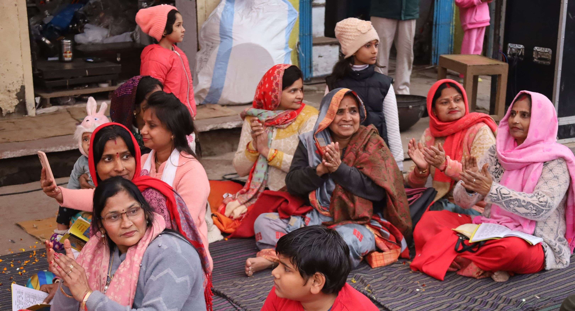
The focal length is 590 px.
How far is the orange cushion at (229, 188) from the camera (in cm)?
469.1
